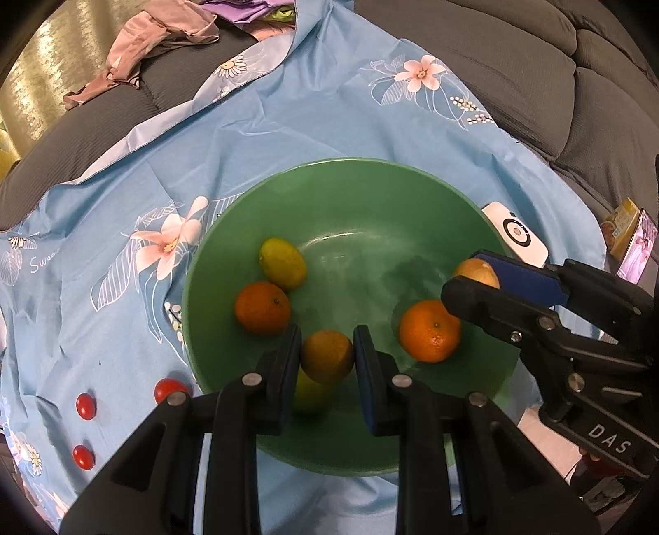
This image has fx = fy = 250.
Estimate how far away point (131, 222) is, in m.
0.265
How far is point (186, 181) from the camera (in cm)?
29.0
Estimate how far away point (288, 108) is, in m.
0.396
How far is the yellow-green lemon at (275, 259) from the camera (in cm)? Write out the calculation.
True size ≈ 4.4 cm
Edge pixels: (260, 248), (305, 279)
Size in pixels = √((305 - 260)² + (279 - 248)²) = 55 px
Distance from the camera = focal length · true size / size in pixels = 250 · 4.4 / 55 = 20.0 cm
